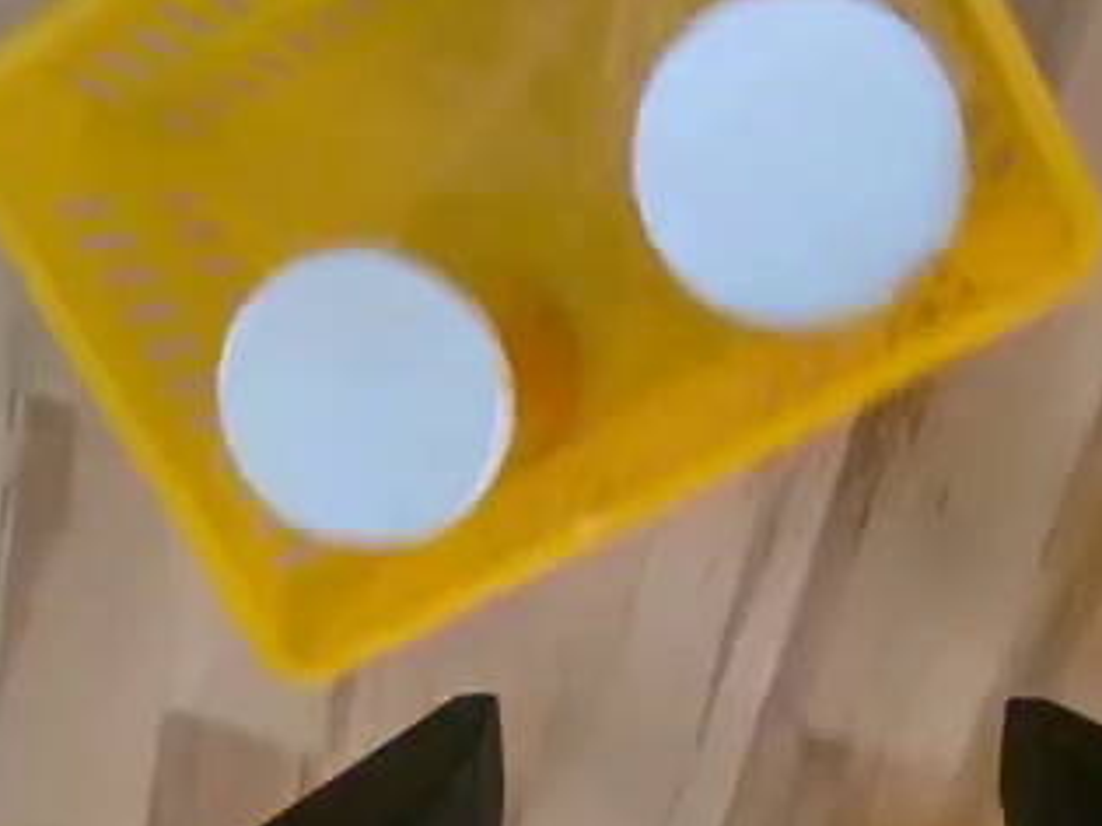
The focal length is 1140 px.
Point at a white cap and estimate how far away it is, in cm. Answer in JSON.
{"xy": [799, 138], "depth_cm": 15.5}
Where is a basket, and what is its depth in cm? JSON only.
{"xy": [316, 82], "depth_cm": 22.4}
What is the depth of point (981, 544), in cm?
23.3
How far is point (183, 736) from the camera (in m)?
0.266
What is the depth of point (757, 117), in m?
0.155
